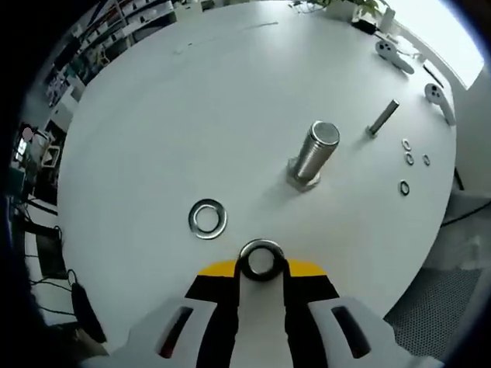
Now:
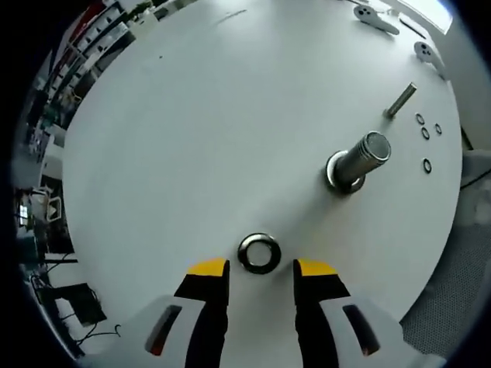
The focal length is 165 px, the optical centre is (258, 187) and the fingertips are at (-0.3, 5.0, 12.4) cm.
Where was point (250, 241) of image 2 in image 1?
[203, 206]
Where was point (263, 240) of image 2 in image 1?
[214, 208]
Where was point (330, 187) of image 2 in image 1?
[291, 180]
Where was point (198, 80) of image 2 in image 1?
[213, 72]
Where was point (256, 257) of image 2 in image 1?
[205, 222]
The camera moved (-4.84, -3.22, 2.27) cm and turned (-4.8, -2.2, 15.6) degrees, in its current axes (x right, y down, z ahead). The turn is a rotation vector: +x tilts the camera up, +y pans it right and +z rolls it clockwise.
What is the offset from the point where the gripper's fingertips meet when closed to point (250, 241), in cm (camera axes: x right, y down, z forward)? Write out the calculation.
Same point in image 1: (203, 206)
Lens distortion: too large to triangulate
Depth by eye ≈ 13.3 cm
Right of the camera ≈ -0.7 cm
Down from the camera ≈ 4.5 cm
From the fingertips = (right, down, depth) - fingertips = (-0.7, 4.5, 13.3) - (-0.3, 5.0, 12.4) = (-0.4, -0.5, 0.9) cm
Between the fingers? maybe
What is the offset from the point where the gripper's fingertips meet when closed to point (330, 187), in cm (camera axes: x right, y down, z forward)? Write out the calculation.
Same point in image 1: (291, 180)
Lens distortion: too large to triangulate
Depth by eye ≈ 13.4 cm
Right of the camera ≈ 6.2 cm
Down from the camera ≈ 0.0 cm
From the fingertips = (right, down, depth) - fingertips = (6.2, 0.0, 13.4) - (-0.3, 5.0, 12.4) = (6.5, -5.0, 1.0) cm
Between the fingers? no
